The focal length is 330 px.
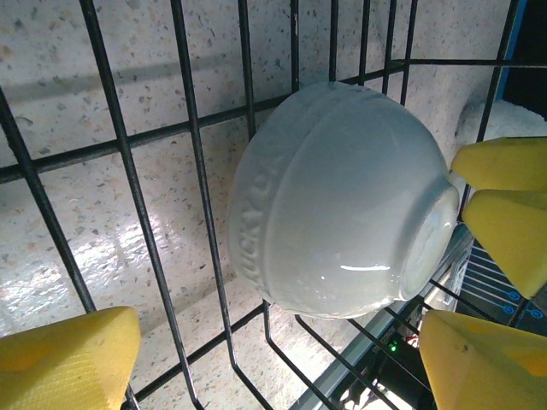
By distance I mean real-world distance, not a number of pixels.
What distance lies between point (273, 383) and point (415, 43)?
0.29m

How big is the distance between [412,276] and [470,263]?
0.60 metres

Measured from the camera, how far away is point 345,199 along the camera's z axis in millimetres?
115

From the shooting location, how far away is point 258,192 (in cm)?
12.5

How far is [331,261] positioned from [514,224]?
0.07 m

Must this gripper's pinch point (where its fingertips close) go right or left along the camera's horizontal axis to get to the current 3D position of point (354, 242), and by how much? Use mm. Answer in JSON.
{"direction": "right", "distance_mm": 27}

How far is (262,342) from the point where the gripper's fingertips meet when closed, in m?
0.16

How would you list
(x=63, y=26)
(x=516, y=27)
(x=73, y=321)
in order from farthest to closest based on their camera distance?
(x=516, y=27) > (x=63, y=26) > (x=73, y=321)

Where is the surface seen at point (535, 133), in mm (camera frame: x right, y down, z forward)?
(268, -73, 337)

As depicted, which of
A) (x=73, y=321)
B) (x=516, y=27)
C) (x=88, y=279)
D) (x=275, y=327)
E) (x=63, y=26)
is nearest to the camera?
(x=73, y=321)

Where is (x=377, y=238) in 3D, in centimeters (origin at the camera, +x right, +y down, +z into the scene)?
(3.6, 1.2, 11.7)

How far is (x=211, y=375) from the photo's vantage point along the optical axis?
20.7 centimetres

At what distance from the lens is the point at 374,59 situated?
220 millimetres

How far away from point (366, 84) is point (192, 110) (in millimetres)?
144

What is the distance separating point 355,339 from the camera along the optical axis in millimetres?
366

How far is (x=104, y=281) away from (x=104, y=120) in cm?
6.6

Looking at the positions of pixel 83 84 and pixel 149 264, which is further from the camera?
pixel 149 264

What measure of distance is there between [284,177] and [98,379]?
0.08m

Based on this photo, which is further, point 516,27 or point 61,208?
point 516,27

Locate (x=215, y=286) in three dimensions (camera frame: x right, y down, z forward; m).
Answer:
(-0.032, 0.046, 0.185)

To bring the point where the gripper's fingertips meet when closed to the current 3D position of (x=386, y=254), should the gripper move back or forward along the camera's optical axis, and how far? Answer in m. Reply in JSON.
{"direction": "forward", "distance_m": 0.026}

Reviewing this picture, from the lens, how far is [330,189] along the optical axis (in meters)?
0.12

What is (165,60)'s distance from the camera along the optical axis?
12.6 centimetres

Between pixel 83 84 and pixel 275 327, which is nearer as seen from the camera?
pixel 83 84

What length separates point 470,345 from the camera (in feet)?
0.23

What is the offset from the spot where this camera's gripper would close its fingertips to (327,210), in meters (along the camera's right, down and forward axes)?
(0.018, -0.032, 0.023)

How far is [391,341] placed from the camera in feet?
1.36
